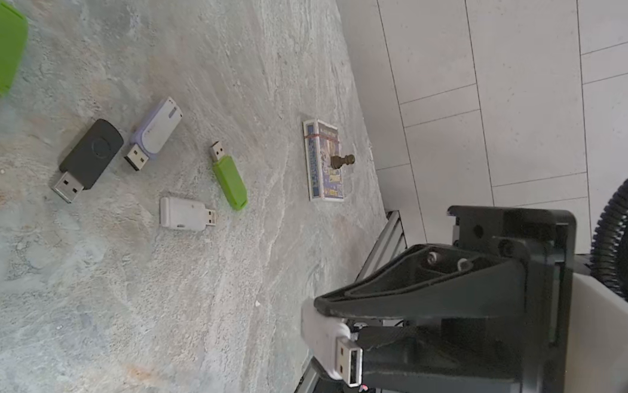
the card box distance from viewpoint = 0.459 m
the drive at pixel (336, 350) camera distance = 0.145 m
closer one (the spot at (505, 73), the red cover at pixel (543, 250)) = not in this picture
